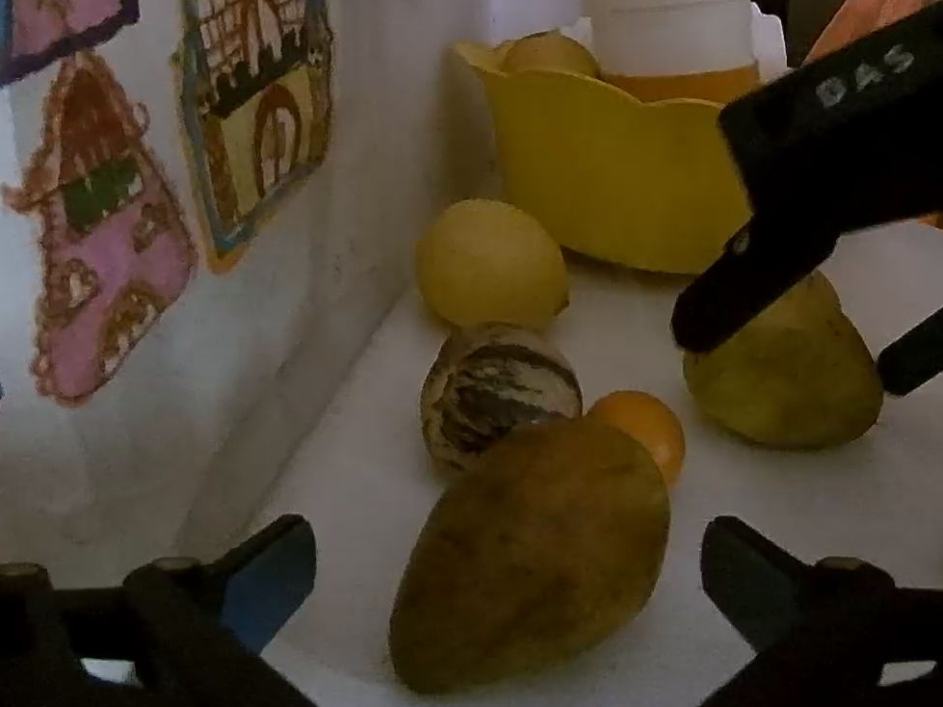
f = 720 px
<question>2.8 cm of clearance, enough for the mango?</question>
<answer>No</answer>
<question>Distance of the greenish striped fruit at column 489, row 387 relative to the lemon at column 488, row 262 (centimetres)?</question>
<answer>9</answer>
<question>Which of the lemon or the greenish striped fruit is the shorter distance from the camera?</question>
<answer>greenish striped fruit</answer>
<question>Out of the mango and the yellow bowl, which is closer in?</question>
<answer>mango</answer>
